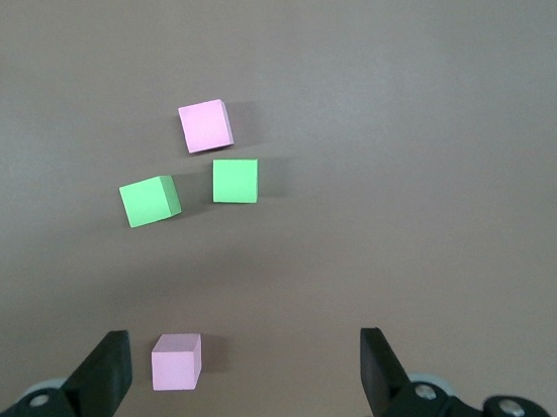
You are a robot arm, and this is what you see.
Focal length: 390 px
For the fingertips to be even with the green block at (150, 200), the arm must advance fifteen inches.
To line the gripper up with the green block at (150, 200), it should move six inches to the left and zero inches up.
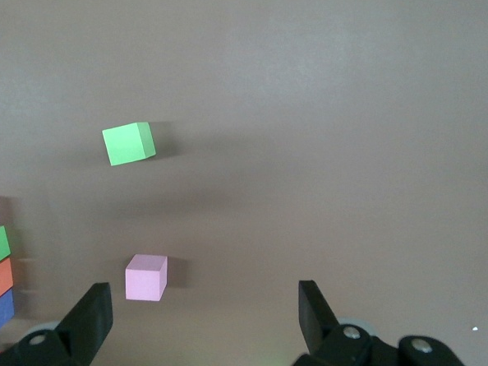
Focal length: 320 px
For the fingertips to be even with the green block at (129, 143), the arm must advance fourteen inches.
To line the gripper up with the green block at (129, 143), it should move six inches to the left and two inches up.
